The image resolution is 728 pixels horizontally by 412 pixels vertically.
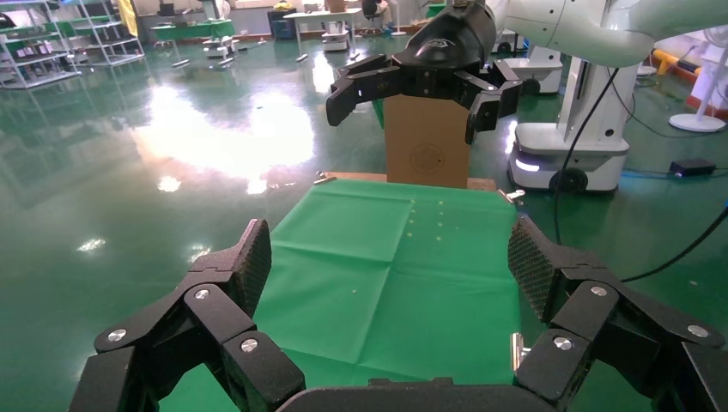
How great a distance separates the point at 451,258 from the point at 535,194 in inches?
62.77

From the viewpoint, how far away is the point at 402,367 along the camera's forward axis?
604mm

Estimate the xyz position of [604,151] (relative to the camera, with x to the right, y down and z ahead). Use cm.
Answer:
(127.4, -31.4, 196.8)

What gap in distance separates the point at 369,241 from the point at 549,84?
354.1 cm

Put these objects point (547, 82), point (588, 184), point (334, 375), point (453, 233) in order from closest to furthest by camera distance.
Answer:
point (334, 375) < point (453, 233) < point (588, 184) < point (547, 82)

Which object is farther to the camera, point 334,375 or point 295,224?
point 295,224

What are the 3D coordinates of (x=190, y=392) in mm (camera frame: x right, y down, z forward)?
(-268, 280, 569)

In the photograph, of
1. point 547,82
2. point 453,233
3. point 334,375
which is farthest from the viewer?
point 547,82

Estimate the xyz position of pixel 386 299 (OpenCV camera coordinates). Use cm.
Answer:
(4.2, 17.3, 72.3)

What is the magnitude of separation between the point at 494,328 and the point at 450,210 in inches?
14.65

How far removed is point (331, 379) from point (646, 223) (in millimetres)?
2001

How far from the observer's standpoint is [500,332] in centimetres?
66.0

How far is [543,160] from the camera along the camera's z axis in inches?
85.57

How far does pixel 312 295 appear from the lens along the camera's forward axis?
73.2 cm

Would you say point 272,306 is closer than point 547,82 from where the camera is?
Yes

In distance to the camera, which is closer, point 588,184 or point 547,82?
point 588,184

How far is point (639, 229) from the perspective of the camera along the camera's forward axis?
1.868m

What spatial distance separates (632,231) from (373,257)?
66.20 inches

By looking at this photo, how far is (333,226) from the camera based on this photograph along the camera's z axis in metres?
0.914

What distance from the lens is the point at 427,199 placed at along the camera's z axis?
1.017 meters

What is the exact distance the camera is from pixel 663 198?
209.4 cm

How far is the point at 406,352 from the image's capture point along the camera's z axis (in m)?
0.628

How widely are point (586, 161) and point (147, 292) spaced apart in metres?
2.363
